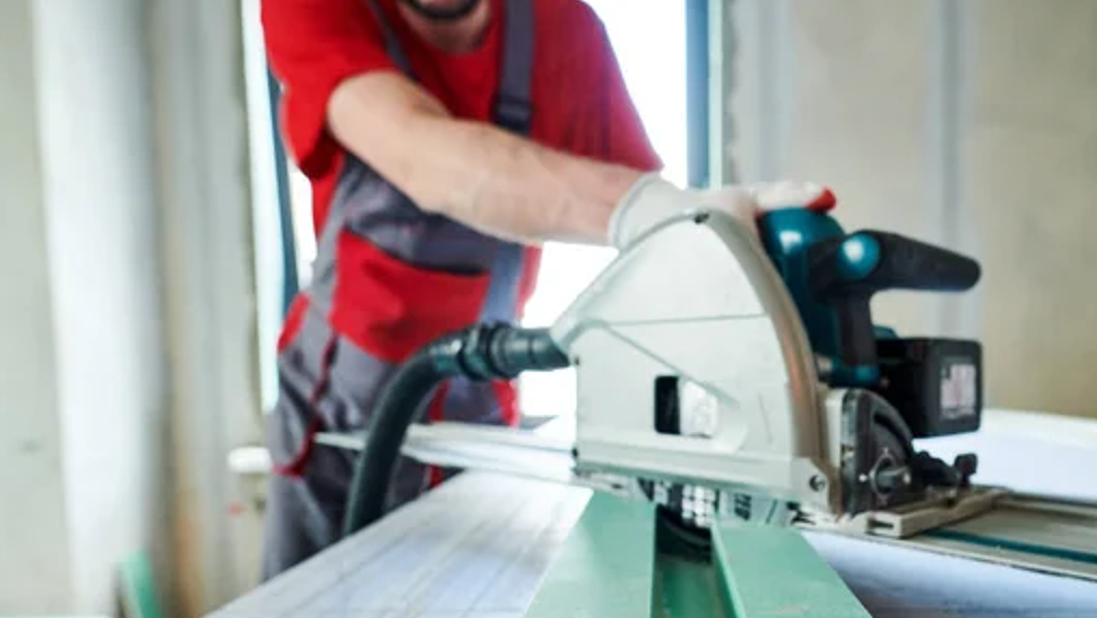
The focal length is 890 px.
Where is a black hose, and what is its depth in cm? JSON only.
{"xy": [422, 383], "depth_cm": 67.1}
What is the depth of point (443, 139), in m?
0.686
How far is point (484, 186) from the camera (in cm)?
67.3
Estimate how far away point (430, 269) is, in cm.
92.6
